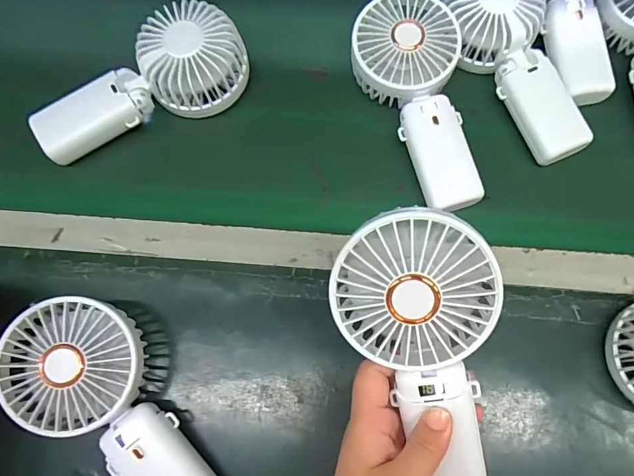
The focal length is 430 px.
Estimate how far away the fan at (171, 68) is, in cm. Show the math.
Opposite edges: (28, 118), (245, 45)
Real span ≈ 19.0 cm
Apparent span = √((245 - 28)² + (118 - 45)²) = 229 px
Depth = focal length × real span / apparent span = 430 × 19.0 / 229 = 35.7 cm
